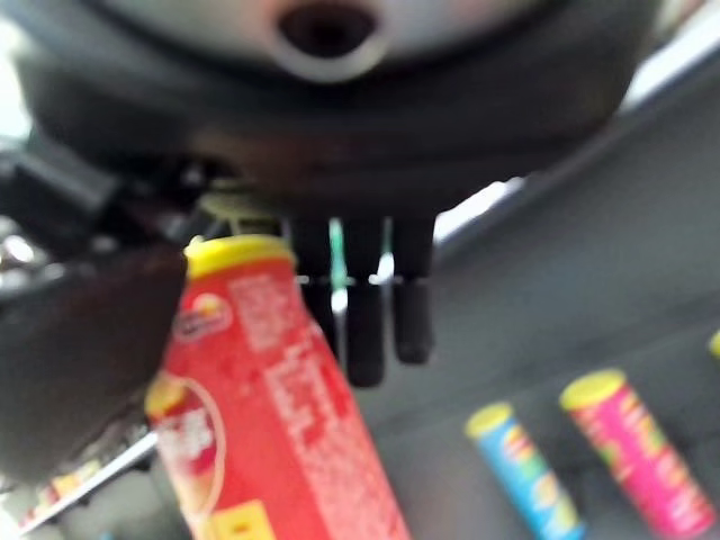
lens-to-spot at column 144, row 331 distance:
6 cm
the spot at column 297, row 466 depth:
8 cm
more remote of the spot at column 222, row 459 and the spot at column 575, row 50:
the spot at column 222, row 459
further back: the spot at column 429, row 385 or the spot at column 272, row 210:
the spot at column 429, row 385
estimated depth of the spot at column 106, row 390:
6 cm
